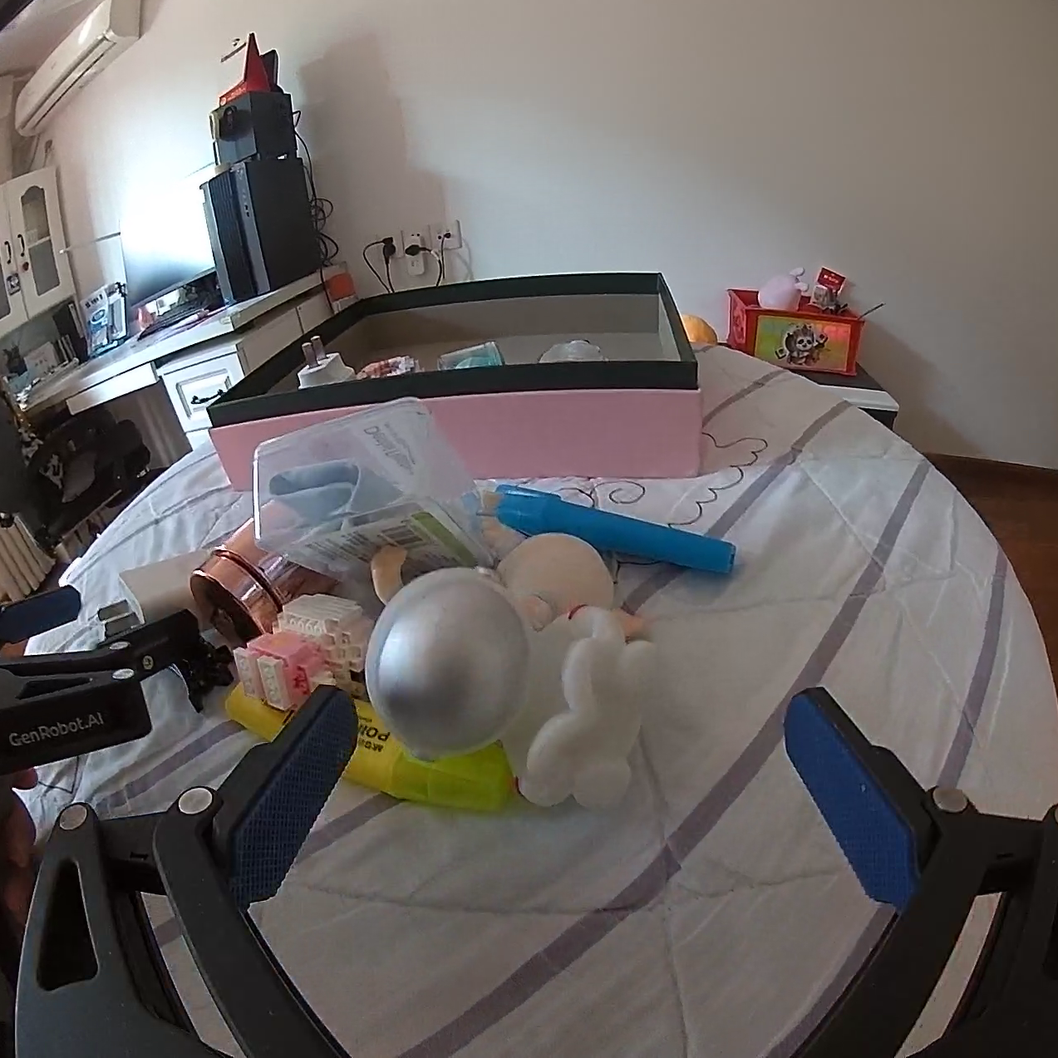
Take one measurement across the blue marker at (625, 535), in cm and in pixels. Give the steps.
Real span: about 9.6 cm
Endpoints: (494, 503), (734, 563)
Apparent span = sqrt((734 - 494)^2 + (563 - 503)^2) = 247 px
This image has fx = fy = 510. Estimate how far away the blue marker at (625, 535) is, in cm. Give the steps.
Distance from the camera = focal length * real span / apparent span = 510 * 9.6 / 247 = 19.8 cm
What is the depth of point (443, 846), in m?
0.117
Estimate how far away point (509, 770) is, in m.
0.126
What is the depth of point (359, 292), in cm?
129.0
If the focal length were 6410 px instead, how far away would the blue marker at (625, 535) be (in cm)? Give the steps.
Distance from the camera = focal length * real span / apparent span = 6410 * 9.6 / 247 = 249.1 cm
